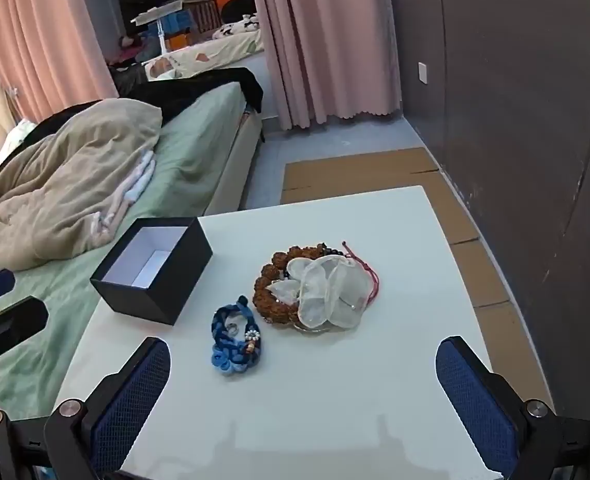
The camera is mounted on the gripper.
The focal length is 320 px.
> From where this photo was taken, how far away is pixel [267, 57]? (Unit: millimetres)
About 1457 mm.
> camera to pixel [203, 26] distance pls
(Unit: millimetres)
About 2011 mm.
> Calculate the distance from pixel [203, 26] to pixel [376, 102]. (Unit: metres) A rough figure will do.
About 1.53 m.
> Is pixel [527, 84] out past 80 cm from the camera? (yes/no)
No.
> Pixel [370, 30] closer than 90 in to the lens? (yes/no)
Yes.
